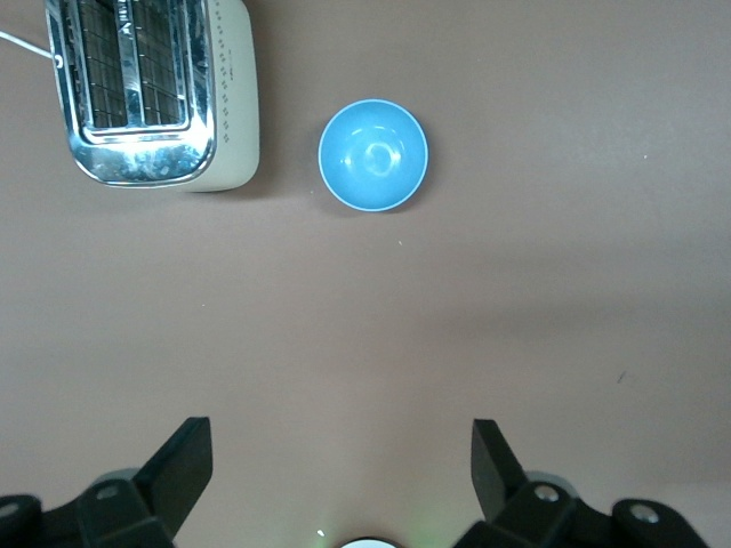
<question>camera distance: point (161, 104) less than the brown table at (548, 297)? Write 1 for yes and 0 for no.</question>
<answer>1</answer>
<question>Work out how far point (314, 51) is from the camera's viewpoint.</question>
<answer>Estimated at 57.8 centimeters.</answer>
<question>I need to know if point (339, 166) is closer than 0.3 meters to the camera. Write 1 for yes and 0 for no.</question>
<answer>0</answer>
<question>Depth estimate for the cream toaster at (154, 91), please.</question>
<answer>About 43.6 centimeters from the camera.</answer>
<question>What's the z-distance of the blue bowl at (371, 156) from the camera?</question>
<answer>It's 57.7 centimeters away.</answer>
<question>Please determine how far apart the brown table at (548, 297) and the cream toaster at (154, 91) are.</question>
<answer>I get 53.9 centimeters.</answer>
